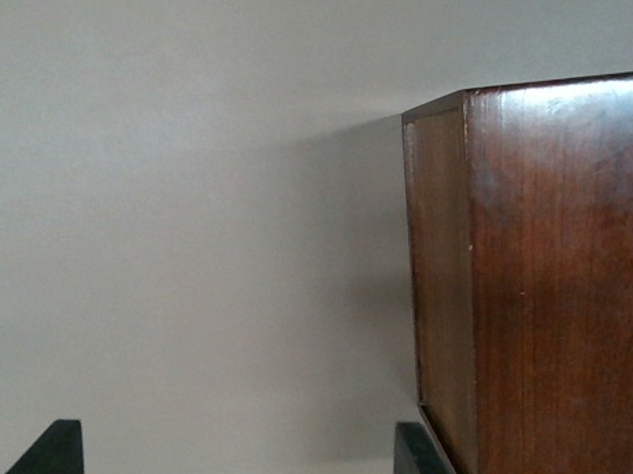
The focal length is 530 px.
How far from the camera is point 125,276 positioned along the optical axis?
602 mm

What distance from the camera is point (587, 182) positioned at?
0.40 metres

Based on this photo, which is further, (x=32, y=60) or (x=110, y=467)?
(x=110, y=467)

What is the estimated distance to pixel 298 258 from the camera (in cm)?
60.9

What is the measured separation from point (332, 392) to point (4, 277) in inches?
16.22

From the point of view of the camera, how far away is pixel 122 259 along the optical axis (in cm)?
59.9

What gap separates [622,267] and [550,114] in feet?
0.41

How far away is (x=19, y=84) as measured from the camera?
56.5cm

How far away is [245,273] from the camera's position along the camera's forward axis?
0.61 metres

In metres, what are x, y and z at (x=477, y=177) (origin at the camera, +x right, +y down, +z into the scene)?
(0.114, -0.042, 0.390)

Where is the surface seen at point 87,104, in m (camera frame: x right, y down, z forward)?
(-0.255, -0.147, 0.572)

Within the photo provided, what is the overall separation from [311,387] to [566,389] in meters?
0.30

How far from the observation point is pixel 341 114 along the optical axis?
23.13 inches

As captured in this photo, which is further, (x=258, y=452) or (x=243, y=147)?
(x=258, y=452)

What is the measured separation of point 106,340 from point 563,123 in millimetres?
520

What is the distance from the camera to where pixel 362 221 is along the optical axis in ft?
1.99

